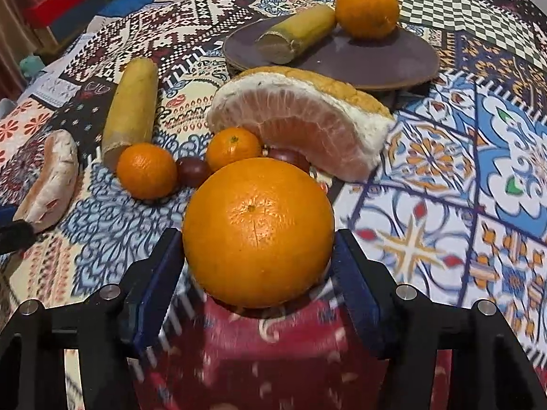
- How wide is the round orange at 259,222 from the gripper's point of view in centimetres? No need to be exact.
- 6 cm
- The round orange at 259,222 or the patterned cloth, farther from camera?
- the patterned cloth
